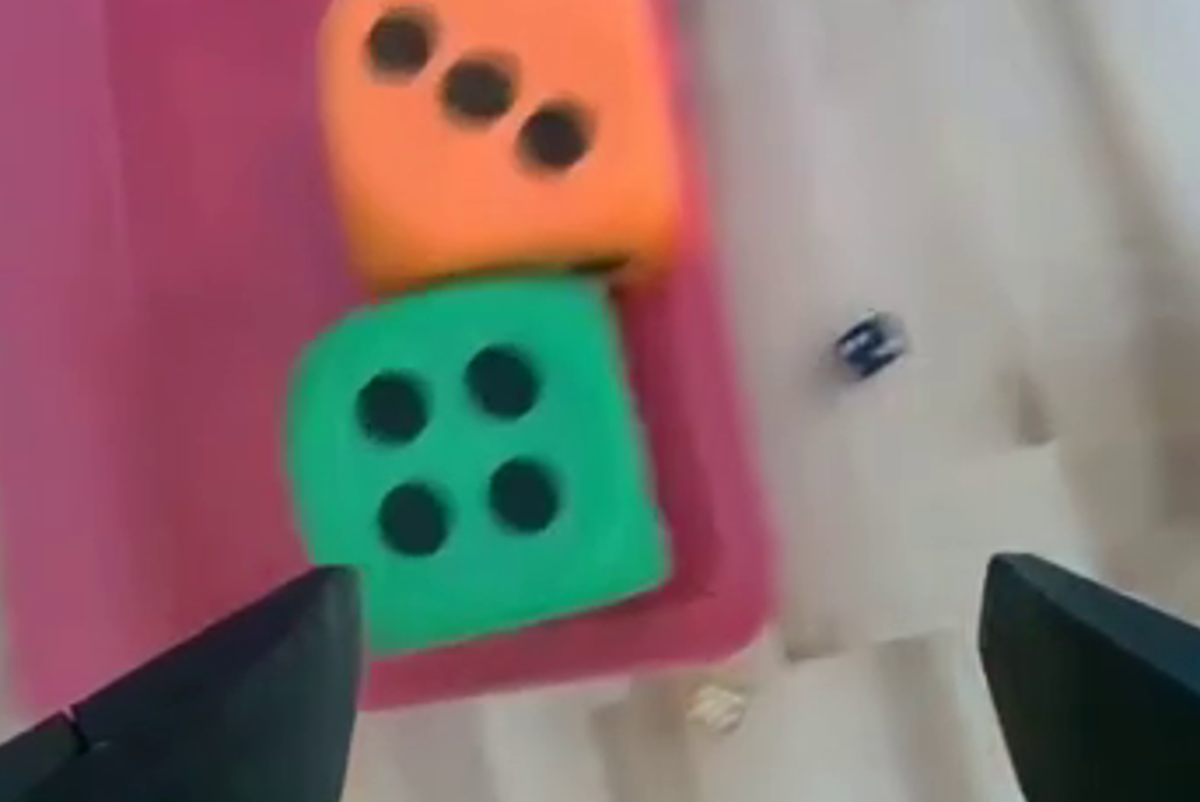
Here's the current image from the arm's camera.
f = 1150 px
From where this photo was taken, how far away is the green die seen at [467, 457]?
255 mm
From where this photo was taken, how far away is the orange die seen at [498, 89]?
264 mm
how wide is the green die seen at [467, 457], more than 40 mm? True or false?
true
